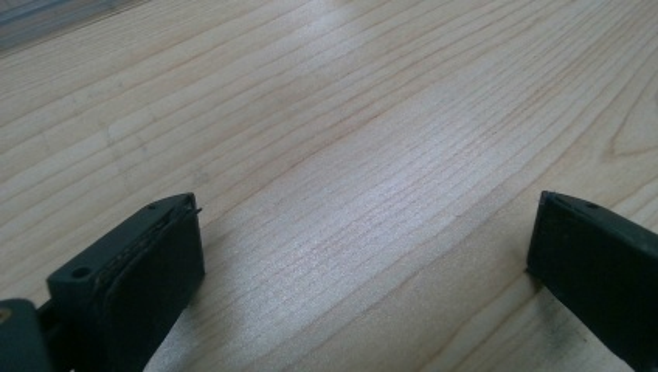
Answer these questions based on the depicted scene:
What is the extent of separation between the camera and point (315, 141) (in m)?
0.115

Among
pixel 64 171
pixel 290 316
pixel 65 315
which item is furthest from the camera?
pixel 64 171

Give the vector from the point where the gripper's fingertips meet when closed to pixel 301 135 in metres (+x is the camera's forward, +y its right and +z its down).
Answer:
(0.002, -0.019, -0.025)

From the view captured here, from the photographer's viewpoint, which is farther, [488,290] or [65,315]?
[488,290]

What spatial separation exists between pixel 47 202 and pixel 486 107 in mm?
150

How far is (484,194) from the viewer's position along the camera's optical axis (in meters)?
0.105

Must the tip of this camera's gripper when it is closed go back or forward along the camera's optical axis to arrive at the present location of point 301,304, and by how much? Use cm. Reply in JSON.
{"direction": "back", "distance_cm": 2.1}

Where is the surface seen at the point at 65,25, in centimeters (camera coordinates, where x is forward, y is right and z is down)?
(14.0, -11.0, -6.7)

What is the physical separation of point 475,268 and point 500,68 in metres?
0.079

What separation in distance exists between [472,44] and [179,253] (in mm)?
129

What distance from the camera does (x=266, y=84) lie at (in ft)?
0.413

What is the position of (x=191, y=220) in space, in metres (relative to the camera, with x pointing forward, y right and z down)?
(0.080, -0.033, 0.008)

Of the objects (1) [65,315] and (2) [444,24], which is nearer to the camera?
(1) [65,315]

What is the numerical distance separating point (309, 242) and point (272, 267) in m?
0.013

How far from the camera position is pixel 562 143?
4.44 inches

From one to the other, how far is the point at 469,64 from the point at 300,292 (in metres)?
0.104

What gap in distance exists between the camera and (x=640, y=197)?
10.4 cm

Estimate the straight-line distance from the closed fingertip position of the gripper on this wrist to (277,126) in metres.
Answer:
0.040

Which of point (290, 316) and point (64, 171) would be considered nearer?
point (290, 316)

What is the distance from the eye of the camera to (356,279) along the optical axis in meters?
0.095

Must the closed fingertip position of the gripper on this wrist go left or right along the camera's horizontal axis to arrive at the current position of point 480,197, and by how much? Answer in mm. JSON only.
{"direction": "right", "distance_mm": 38}

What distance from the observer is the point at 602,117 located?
117mm

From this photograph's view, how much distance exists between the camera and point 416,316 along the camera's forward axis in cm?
9.0

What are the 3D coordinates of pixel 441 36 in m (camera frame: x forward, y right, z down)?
(0.135, 0.045, -0.060)

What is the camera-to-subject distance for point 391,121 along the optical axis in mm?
118

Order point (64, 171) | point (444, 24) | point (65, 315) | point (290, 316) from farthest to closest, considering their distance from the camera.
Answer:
point (444, 24), point (64, 171), point (290, 316), point (65, 315)

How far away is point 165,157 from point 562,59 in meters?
0.151
